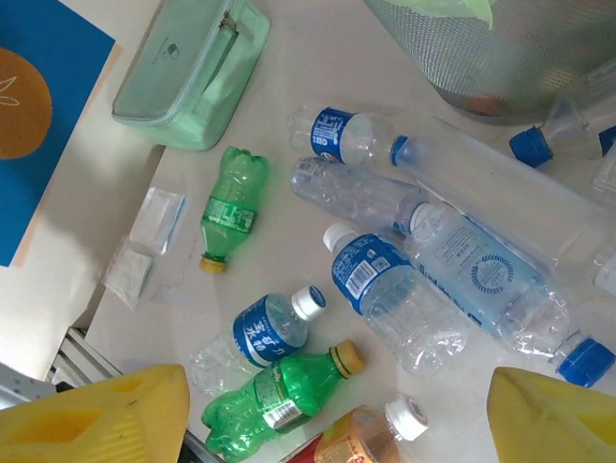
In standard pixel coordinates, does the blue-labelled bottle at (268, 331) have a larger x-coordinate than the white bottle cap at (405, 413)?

no

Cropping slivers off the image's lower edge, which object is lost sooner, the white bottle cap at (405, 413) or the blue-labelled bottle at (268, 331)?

the white bottle cap

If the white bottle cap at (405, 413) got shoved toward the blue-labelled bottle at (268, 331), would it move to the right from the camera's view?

no

